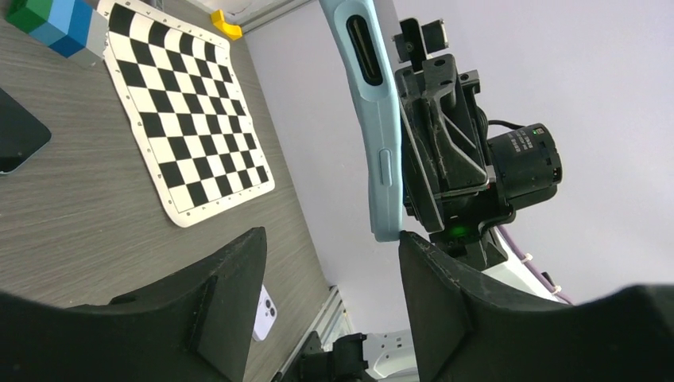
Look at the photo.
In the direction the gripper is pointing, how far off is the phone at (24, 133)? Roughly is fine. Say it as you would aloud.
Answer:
Sixteen centimetres
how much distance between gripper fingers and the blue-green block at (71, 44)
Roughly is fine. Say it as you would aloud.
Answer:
Forty-one centimetres
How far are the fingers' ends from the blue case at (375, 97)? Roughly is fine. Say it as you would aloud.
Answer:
Seven centimetres
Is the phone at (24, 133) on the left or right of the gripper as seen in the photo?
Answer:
Left
